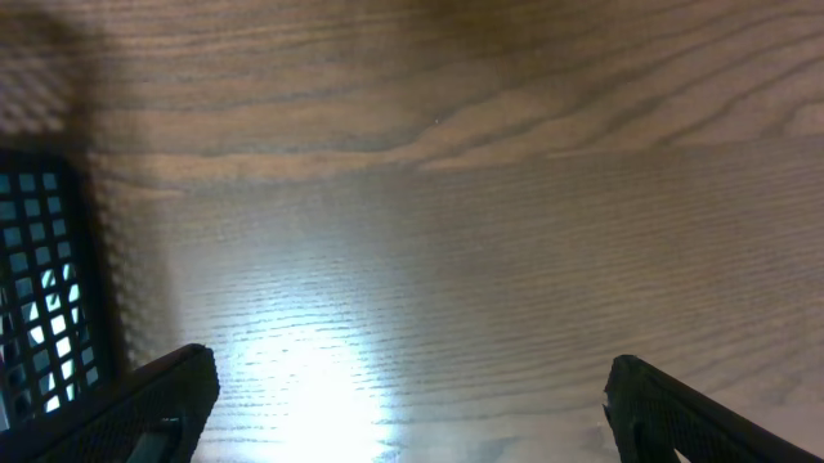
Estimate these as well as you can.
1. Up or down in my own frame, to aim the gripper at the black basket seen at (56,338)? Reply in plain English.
To aim directly at the black basket seen at (56,338), the end effector must shift, in its own frame, down.
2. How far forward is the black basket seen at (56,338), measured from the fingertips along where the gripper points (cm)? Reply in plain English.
The forward offset of the black basket seen at (56,338) from the gripper's fingertips along the tool axis is 9.8 cm.
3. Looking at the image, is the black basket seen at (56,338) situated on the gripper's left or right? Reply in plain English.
The black basket seen at (56,338) lies to the gripper's left.
